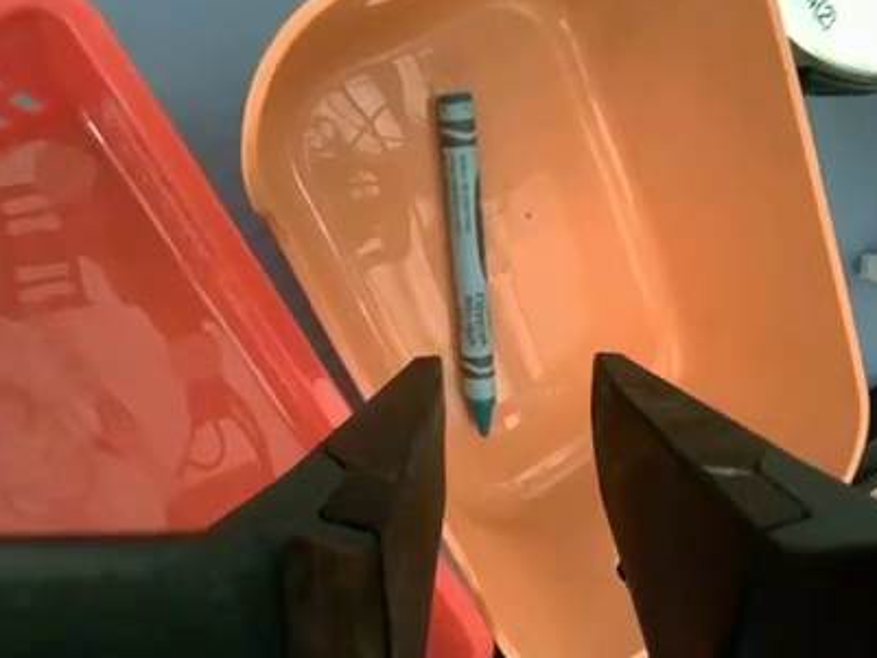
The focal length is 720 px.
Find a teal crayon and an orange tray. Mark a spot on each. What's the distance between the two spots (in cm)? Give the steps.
Teal crayon: pixel (453, 106), depth ≈ 17.1 cm
Orange tray: pixel (578, 7), depth ≈ 17.3 cm
Offset across the image ≈ 3.9 cm
Depth offset = 17.3 − 17.1 = 0.2 cm
Straight-line distance = √(offset across the image² + depth offset²) = √(3.9² + 0.2²) = 3.9 cm
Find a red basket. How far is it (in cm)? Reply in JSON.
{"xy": [36, 366], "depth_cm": 15.7}
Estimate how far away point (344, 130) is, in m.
0.17
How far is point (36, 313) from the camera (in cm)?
15.5
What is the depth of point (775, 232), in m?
0.16
